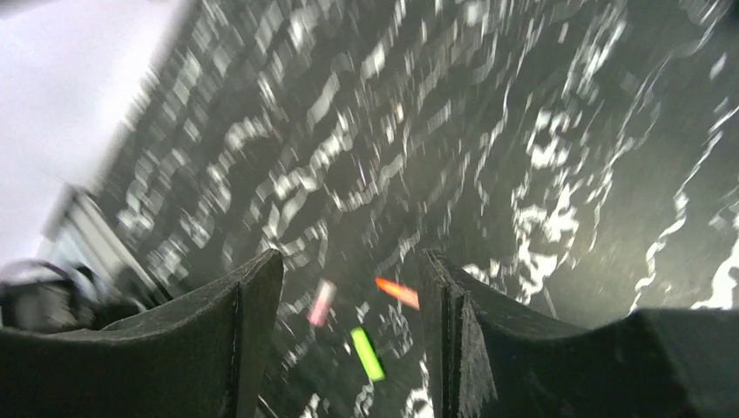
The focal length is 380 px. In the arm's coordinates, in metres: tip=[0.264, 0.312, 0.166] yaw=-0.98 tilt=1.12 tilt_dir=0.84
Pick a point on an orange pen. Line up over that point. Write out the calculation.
Orange pen: at (403, 293)
Spot straight below the gripper: (450, 267)
Gap right in the picture ≈ -0.039 m
Gap up in the picture ≈ -0.020 m
Picture right, in the arm's axes = (cos(yaw), sin(yaw)) = (cos(-0.98), sin(-0.98)) = (0.557, -0.830)
Picture up, in the arm's axes = (-sin(yaw), cos(yaw)) = (0.830, 0.557)
Move = gap right × picture right + gap up × picture up = -0.039 × (0.557, -0.830) + (-0.020) × (0.830, 0.557) = (-0.038, 0.021) m
Target = tip + move = (0.264, 0.312) + (-0.038, 0.021) = (0.226, 0.333) m
Distance to move = √((-0.038)² + 0.021²) = 0.043 m
Lined up already (within 0.02 m)? 0.043 ≥ 0.02, so no
